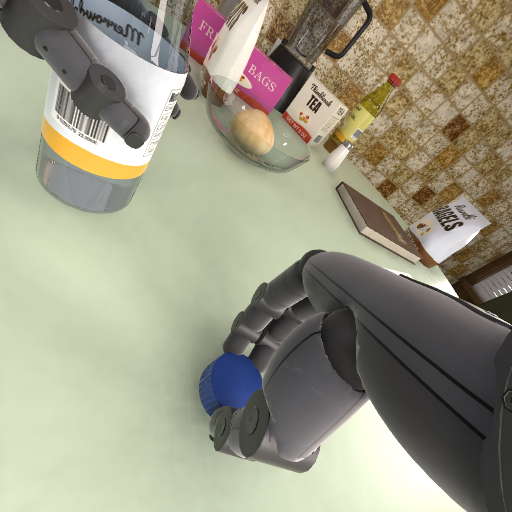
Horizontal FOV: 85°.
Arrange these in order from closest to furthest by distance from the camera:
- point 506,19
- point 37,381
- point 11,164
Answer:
point 37,381, point 11,164, point 506,19

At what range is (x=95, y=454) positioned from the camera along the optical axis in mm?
132

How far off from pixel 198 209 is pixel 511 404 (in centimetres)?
28.4

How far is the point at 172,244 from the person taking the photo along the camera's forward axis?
9.63 inches

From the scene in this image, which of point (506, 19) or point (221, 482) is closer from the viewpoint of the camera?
point (221, 482)

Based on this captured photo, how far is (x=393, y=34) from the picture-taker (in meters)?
0.915

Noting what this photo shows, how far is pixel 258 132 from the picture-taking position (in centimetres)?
42.3

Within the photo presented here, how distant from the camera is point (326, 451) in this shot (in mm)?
208

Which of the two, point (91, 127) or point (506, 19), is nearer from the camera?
point (91, 127)

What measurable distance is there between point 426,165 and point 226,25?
41.46 inches

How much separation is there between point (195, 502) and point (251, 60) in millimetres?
745

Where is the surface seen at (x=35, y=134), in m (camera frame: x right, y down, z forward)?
(-0.182, -0.101, 0.229)

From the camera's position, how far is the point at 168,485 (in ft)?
0.462

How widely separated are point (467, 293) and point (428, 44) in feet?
4.189

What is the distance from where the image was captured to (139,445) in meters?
0.144

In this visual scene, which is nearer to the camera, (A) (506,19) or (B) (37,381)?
(B) (37,381)

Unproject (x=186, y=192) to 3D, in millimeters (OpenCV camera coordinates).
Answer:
(-76, -70, 305)

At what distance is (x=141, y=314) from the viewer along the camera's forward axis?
0.617ft

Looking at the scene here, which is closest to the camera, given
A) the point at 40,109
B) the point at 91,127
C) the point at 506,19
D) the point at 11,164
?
the point at 91,127

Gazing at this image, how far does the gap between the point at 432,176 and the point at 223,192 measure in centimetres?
123.1

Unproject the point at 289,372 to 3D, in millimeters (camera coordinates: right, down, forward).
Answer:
(10, 36, 86)

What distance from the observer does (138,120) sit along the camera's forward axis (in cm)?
14.8

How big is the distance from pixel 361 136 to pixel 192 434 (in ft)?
4.033
